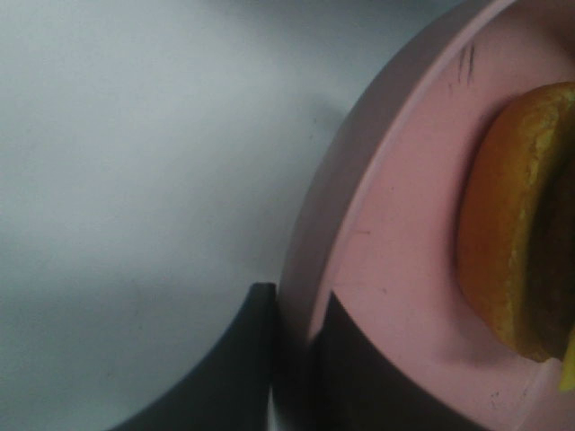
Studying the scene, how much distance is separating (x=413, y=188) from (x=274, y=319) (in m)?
0.07

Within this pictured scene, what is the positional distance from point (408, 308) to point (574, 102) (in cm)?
8.5

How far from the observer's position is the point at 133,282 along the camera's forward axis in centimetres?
21.8

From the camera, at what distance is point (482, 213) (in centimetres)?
15.5

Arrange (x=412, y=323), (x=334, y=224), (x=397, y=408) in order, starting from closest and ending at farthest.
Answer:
(x=397, y=408), (x=334, y=224), (x=412, y=323)

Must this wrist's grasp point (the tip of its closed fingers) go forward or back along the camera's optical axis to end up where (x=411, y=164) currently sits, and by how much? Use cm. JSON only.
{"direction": "forward", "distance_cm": 2.3}

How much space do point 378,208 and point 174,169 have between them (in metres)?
0.12

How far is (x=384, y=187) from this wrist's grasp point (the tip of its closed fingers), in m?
0.05

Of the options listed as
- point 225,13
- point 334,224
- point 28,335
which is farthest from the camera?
point 225,13

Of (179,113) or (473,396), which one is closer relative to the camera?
(473,396)

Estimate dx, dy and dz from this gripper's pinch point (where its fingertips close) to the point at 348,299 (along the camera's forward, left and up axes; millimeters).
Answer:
(14, -18, 1)

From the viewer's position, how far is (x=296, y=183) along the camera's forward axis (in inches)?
10.67

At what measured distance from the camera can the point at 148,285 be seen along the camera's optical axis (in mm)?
223

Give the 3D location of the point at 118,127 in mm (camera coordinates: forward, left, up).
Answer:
(200, 75, 31)

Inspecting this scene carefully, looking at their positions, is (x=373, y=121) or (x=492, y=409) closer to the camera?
(x=373, y=121)

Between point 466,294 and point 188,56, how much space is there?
0.531 feet

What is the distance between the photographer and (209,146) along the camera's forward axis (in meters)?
0.23

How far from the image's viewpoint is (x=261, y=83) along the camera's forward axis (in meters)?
0.25

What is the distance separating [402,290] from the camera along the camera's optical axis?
0.15 meters

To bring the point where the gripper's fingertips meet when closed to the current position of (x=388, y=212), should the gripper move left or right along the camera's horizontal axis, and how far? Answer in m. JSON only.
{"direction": "right", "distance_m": 0.032}

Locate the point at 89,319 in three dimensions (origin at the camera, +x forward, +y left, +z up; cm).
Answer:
(20.7, 9.1, -5.6)

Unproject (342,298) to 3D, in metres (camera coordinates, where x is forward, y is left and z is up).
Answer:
(0.132, -0.016, -0.030)

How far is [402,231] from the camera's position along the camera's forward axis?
14.8cm

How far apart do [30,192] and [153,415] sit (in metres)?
0.15

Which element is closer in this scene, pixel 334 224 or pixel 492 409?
pixel 334 224

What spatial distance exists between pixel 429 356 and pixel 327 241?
9.2 centimetres

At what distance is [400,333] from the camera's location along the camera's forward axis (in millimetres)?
152
